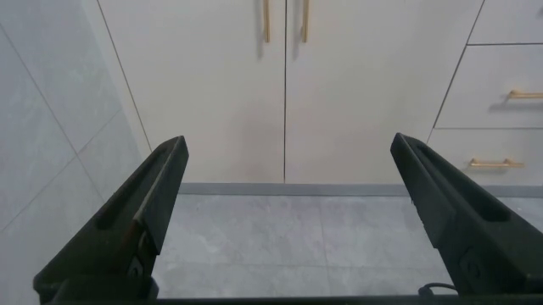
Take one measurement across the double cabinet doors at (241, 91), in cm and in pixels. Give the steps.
Real size ≈ 81.6 cm
Opposite edges: (131, 91), (445, 91)
Size in pixels = 445 - 131 = 314 px
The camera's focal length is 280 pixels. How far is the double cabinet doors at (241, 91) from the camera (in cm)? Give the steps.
Distance = focal length * real size / size in pixels = 280 * 81.6 / 314 = 72.8 cm
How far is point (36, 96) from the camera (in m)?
0.491
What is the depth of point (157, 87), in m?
0.723
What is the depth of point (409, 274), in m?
0.793
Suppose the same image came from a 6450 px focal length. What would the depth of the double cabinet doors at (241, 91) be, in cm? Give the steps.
Distance = focal length * real size / size in pixels = 6450 * 81.6 / 314 = 1676.2 cm
